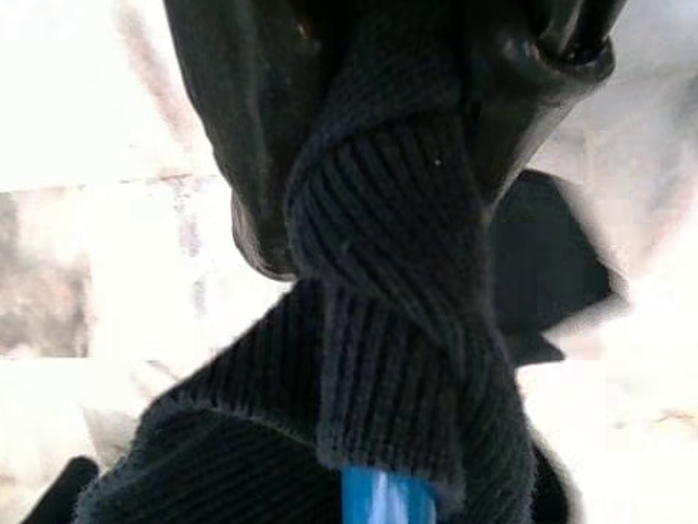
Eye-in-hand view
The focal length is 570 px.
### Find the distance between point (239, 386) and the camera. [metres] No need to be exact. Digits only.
0.06

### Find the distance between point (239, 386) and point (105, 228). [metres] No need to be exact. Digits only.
0.92

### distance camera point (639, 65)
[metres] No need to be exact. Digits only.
0.65

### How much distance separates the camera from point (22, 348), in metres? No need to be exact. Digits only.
1.02

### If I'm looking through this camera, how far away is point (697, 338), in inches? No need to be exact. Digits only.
29

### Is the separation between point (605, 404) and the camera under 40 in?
Yes.

